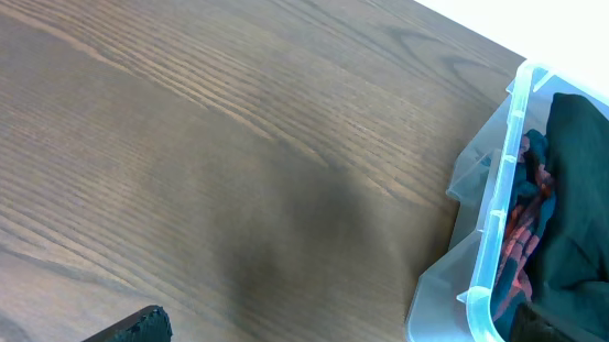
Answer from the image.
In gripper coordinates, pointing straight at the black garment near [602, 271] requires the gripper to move down.
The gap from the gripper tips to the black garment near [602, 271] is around 9.5 inches.
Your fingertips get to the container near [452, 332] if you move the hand 3.4 inches to the right, 5.0 inches down and 4.5 inches forward.
